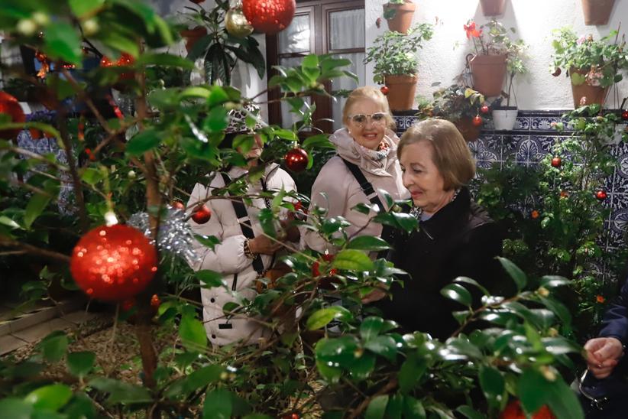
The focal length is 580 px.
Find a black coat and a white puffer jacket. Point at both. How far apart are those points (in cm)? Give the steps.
Black coat: pixel (442, 264), depth ≈ 145.5 cm
White puffer jacket: pixel (231, 254), depth ≈ 177.3 cm
Gap across the image ≈ 60.7 cm
Depth gap = 177.3 - 145.5 = 31.8 cm
Straight-line distance = sqrt(gap across the image^2 + depth gap^2) = sqrt(60.7^2 + 31.8^2) = 68.5 cm
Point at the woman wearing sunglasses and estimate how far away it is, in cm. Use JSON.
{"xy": [360, 167], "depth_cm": 196.1}
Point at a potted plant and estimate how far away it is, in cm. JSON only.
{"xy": [600, 61], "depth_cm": 254.6}
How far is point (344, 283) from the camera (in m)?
0.965
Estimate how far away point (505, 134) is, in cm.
291.7
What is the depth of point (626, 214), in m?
2.718
